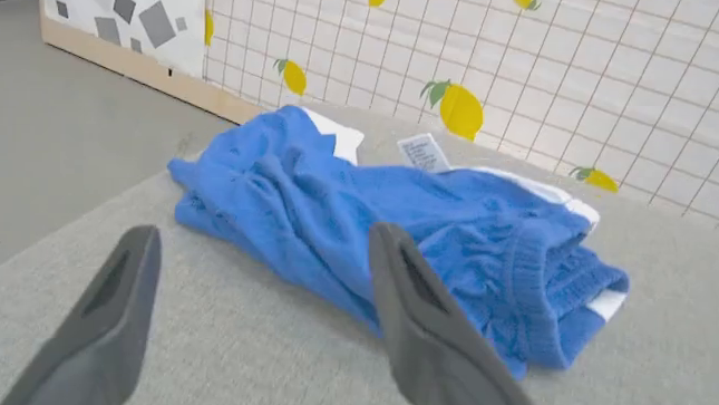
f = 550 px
<question>please estimate depth for the point at (20, 276)
Measure in m. Format: JSON</question>
<answer>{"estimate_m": 0.271}</answer>
<question>Is the point at (12, 27) less than 3 m away from where the picture was taken? Format: JSON</question>
<answer>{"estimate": true}</answer>
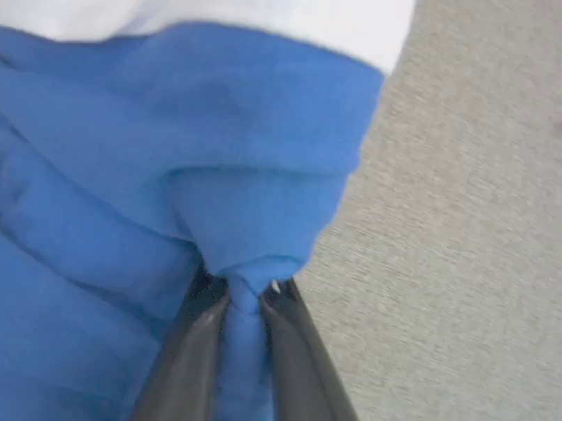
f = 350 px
<question>please estimate depth for the point at (478, 368)
Measure in m. Format: JSON</question>
<answer>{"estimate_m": 0.182}</answer>
<question>Is the point at (364, 199) less than 0.1 m away from where the picture was taken? Format: JSON</question>
<answer>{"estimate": false}</answer>
